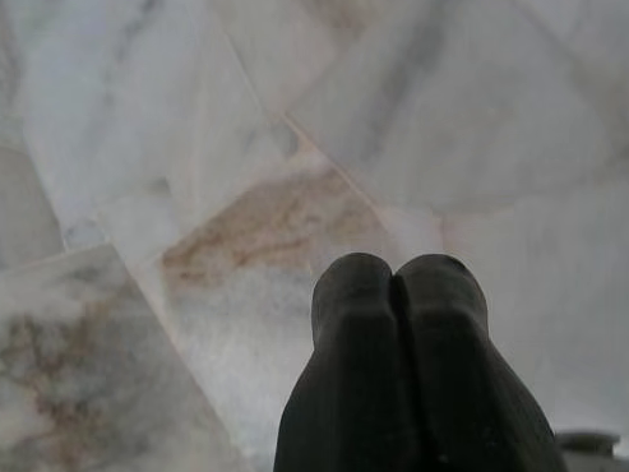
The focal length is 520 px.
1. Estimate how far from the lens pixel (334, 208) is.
657mm
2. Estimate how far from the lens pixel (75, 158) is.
718mm
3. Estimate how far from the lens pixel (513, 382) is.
66mm
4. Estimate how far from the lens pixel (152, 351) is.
686mm
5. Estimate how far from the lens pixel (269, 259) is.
668mm
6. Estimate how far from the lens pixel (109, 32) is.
723mm
